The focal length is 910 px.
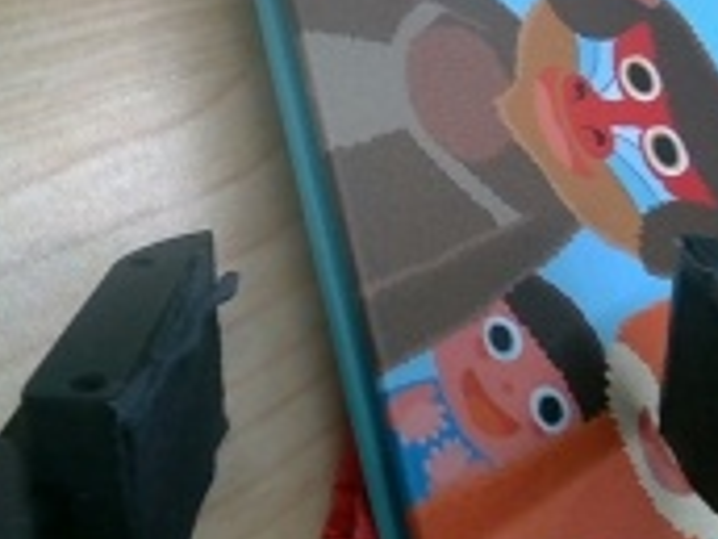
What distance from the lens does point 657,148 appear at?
0.369 feet

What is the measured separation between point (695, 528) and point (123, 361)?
0.064 m

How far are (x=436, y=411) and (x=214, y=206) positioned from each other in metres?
0.045

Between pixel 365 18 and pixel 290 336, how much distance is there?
4.1 centimetres

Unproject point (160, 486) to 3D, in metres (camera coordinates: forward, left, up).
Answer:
(0.071, 0.016, -0.017)

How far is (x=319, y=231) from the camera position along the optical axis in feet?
0.297

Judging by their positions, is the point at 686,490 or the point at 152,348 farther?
the point at 686,490

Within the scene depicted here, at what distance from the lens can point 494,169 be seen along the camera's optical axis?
0.098m

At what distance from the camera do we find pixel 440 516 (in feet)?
0.273

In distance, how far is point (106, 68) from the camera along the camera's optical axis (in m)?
0.116

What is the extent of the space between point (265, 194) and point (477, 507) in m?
0.053

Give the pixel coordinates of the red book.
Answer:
(361, 524)

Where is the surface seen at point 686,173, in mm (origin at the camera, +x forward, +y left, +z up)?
(114, -41, 12)

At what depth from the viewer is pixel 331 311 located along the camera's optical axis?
0.294ft

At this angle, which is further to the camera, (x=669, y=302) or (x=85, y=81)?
(x=85, y=81)

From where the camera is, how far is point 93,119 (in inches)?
4.45

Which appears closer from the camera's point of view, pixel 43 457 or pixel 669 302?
pixel 43 457

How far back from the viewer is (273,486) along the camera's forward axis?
109 mm
